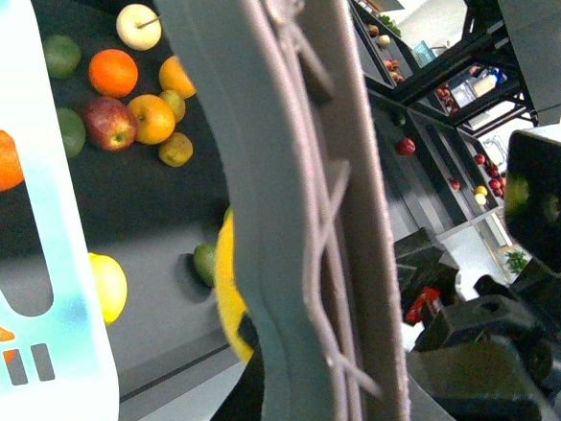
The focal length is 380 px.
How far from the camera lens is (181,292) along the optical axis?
0.581 metres

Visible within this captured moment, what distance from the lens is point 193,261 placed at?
0.622 meters

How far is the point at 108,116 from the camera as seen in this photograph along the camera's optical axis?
0.552m

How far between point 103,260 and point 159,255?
0.434 feet

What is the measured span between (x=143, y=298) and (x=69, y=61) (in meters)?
0.374

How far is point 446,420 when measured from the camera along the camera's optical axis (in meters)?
0.060

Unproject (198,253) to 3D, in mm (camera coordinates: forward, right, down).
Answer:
(609, -132, 69)

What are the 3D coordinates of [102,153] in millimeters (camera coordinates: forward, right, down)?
(585, -275, -87)

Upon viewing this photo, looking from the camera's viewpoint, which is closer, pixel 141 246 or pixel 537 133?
pixel 537 133

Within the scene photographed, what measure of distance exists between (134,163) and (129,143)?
0.148ft

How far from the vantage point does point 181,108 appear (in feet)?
2.337

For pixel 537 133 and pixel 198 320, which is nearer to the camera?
pixel 537 133

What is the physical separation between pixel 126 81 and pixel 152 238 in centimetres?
26.2

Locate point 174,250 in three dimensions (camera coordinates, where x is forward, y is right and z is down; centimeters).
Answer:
(60.4, -16.9, 6.4)

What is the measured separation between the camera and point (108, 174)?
578 millimetres

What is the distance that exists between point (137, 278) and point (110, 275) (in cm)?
9.2

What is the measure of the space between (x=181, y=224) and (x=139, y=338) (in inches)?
7.95

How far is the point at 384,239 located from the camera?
61 mm

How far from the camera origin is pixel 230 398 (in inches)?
2.47

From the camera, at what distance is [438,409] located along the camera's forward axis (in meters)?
0.063
